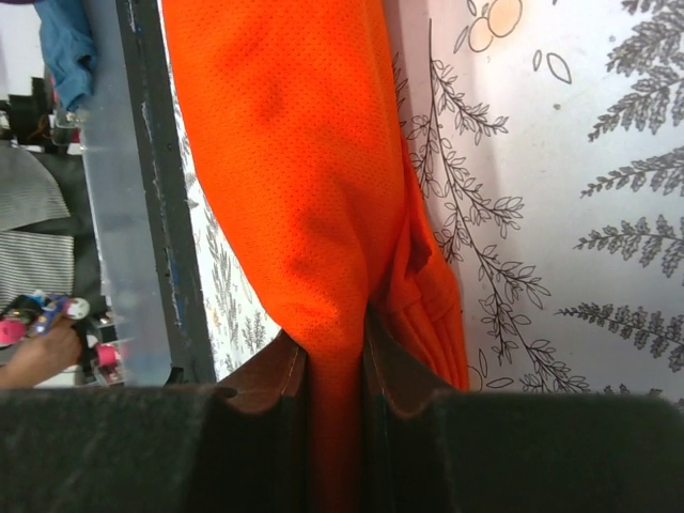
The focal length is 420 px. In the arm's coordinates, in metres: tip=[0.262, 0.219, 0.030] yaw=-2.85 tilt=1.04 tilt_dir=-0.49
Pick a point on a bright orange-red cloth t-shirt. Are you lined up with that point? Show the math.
Bright orange-red cloth t-shirt: at (300, 160)
Going straight down, the gripper lands at: (382, 303)
Error right in the image ~ 0.022 m (as if seen from straight overhead; perspective puts the point's pixel left of the landing spot)
Error up in the image ~ 0.052 m
Image right, in the arm's axes = (cos(yaw), sin(yaw)) = (cos(-2.85), sin(-2.85)) = (-0.958, -0.287)
Image up, in the arm's axes = (-sin(yaw), cos(yaw)) = (0.287, -0.958)
Move = error right * image right + error up * image up = 0.022 * (-0.958, -0.287) + 0.052 * (0.287, -0.958) = (-0.006, -0.056) m
New position = tip + move = (0.262, 0.219) + (-0.006, -0.056) = (0.256, 0.163) m
Distance to move = sqrt((-0.006)**2 + (-0.056)**2) = 0.056 m
Lined up (within 0.02 m)? 0.056 >= 0.02, so no
